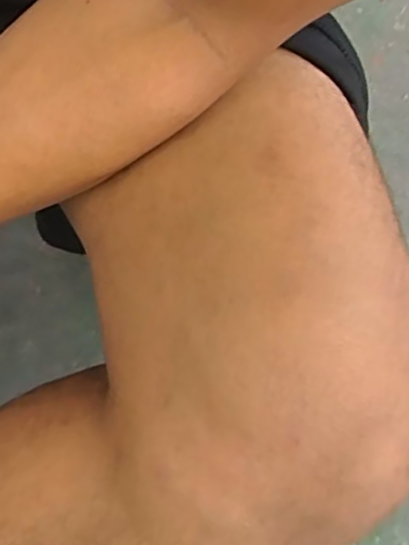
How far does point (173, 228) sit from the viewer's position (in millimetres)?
238

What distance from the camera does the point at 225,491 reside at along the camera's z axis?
21.0 centimetres

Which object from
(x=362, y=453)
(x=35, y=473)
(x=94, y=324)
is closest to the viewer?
(x=362, y=453)

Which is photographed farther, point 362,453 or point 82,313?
point 82,313

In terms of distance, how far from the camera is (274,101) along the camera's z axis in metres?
0.274

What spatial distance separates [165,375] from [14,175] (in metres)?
0.117

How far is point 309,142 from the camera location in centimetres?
25.7

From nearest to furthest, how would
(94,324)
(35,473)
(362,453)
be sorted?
(362,453)
(35,473)
(94,324)

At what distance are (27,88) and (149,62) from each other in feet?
0.186

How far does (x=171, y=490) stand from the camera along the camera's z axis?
218mm

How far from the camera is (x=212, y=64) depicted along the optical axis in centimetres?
24.7

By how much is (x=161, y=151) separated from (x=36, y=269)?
22.9cm

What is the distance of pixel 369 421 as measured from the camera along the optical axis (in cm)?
20.2

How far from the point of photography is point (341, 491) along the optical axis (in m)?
0.203

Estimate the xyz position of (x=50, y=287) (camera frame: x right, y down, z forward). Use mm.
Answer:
(-125, 10, 459)

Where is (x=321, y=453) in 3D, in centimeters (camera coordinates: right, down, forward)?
(3.6, 5.7, 19.9)

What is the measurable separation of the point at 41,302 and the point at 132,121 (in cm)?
24.4

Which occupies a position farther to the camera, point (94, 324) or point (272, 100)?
point (94, 324)

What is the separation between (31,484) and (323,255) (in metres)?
0.153

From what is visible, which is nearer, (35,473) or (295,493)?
(295,493)

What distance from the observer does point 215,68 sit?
0.249 m

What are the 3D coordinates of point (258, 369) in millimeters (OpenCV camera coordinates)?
(17, 31, 201)

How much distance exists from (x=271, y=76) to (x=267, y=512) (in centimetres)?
19.3
